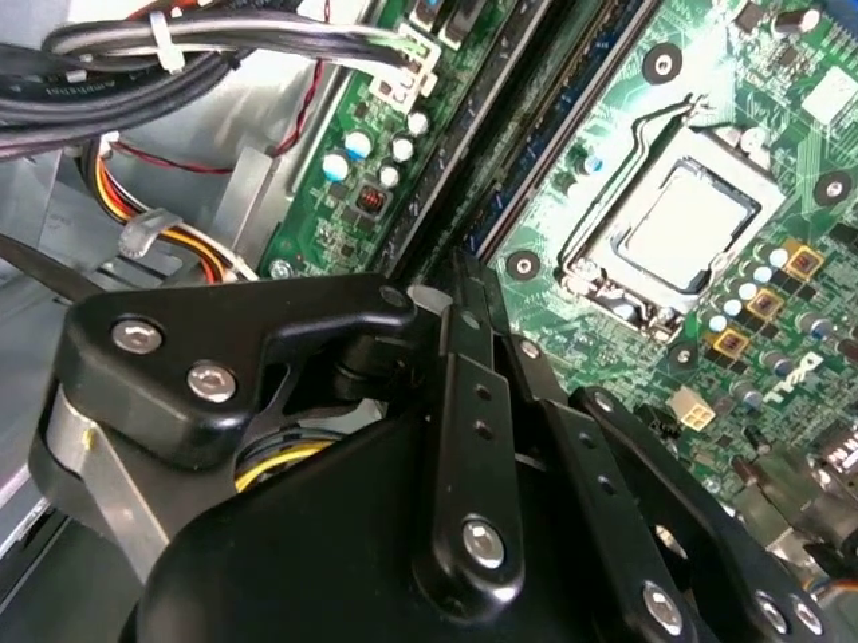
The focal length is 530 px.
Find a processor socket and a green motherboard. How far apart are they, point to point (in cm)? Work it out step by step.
Processor socket: at (699, 201), depth ≈ 17.4 cm
Green motherboard: at (677, 260), depth ≈ 18.2 cm
Gap across the image ≈ 1.9 cm
Depth gap = 18.2 - 17.4 = 0.8 cm
Straight-line distance = √(gap across the image² + depth gap²) = √(1.9² + 0.8²) = 2.1 cm
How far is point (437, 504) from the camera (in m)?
0.067
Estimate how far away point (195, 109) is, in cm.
17.8
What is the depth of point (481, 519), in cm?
6.8
